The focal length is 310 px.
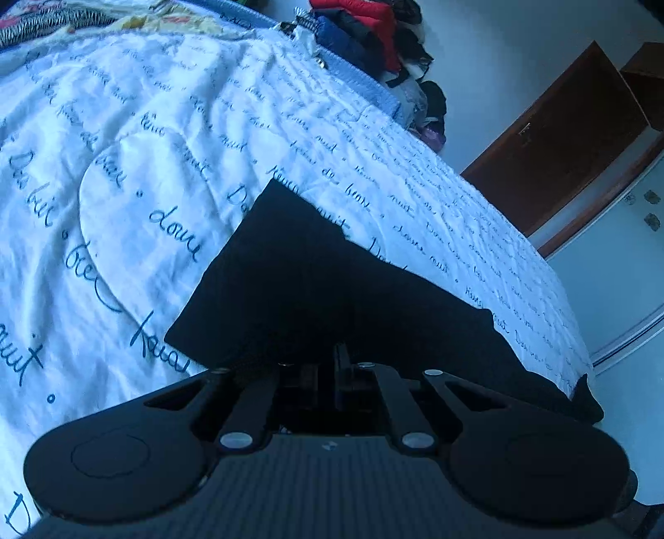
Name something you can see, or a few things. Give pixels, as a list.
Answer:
- black pants (315,286)

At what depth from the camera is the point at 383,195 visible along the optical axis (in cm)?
39.9

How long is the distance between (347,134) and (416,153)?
0.252 metres

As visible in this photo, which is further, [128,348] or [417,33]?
[417,33]

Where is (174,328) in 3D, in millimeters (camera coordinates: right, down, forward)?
(-86, 27, 157)

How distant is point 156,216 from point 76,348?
0.107 meters

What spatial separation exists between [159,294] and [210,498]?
14.7cm

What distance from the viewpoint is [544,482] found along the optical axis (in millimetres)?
39

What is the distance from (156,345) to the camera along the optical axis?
148 millimetres

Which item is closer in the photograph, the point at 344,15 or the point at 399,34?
the point at 344,15

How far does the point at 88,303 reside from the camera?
0.428ft

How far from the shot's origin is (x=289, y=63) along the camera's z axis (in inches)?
21.86

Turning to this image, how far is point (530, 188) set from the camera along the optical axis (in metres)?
2.220

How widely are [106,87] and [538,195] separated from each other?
2.968m

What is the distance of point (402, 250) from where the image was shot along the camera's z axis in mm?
346

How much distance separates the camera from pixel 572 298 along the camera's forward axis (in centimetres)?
114.9

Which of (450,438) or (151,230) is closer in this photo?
(450,438)

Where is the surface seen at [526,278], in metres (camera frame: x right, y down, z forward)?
(0.447, -0.005, 0.601)
